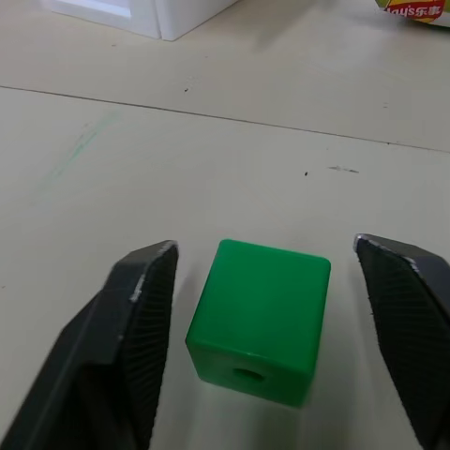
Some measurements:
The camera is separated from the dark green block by 3.3 inches.
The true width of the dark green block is 1.1 inches.
